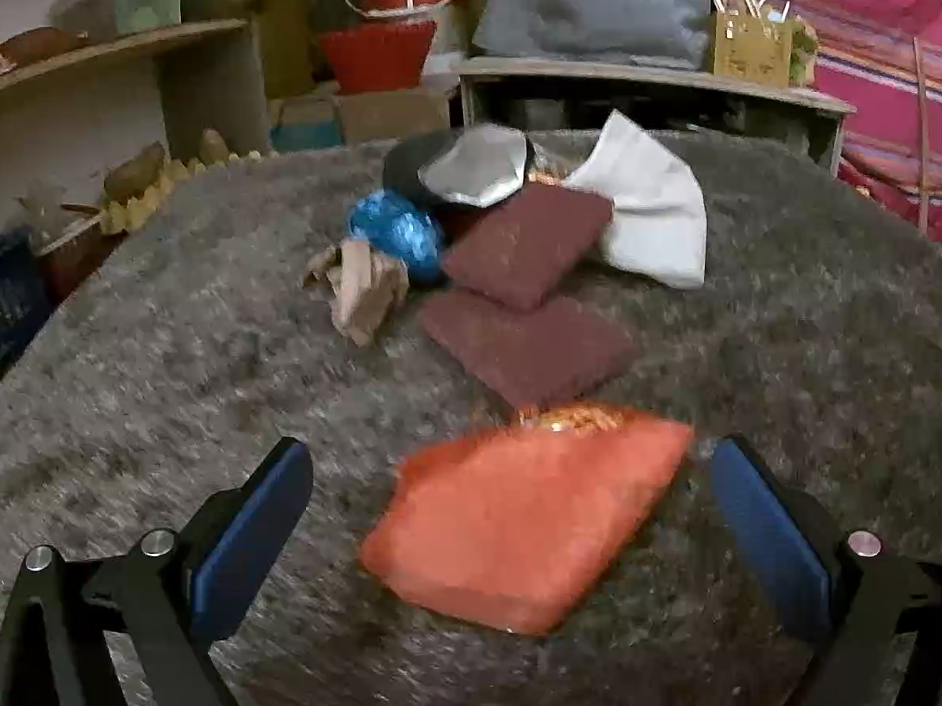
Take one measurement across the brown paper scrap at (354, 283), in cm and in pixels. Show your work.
Physical span ~ 4.4 cm
Endpoints: (316, 254), (389, 311)
Span in the image = sqrt((389 - 316)**2 + (311 - 254)**2) = 93 px
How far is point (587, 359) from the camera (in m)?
0.196
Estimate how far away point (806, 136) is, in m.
0.793
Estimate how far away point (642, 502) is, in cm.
12.4
